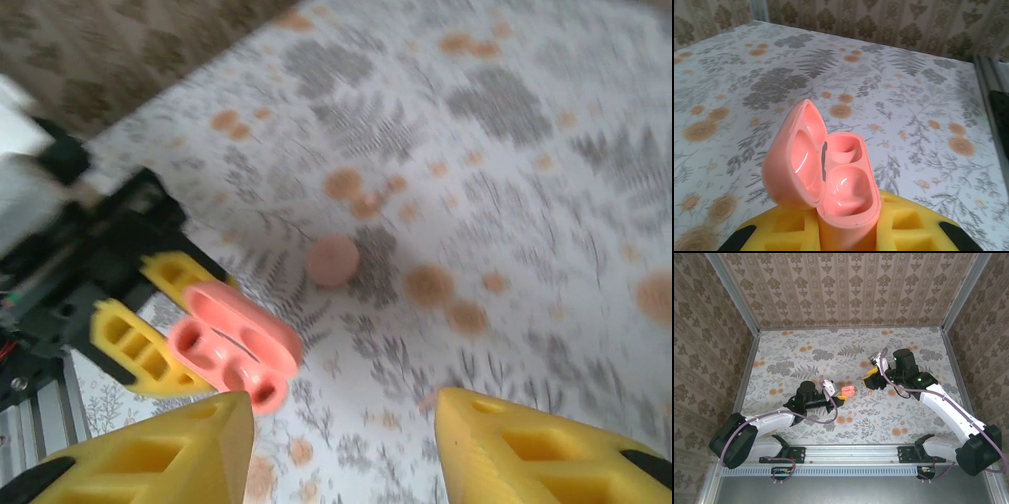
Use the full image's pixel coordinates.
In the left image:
Q: how much left or right till im lined up with the earbud at (372, 198)
Answer in cm. Leave out the unit. Count right as positive.
A: 3.4
Q: How far in the gripper's pointing direction does the earbud at (372, 198) lie beyond the fingertips (cm)? Leave out the unit.
A: 31.9
